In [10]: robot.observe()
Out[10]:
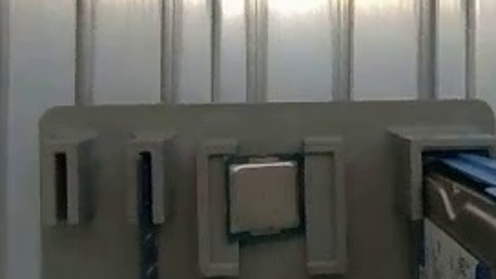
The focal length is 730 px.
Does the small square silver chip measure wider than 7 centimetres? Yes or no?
no
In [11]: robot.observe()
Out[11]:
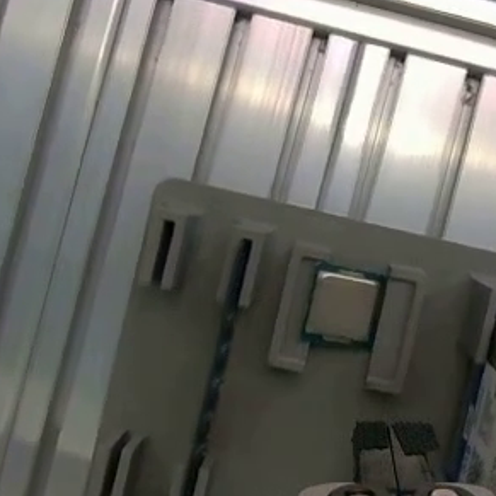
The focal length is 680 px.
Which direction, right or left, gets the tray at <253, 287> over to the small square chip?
right
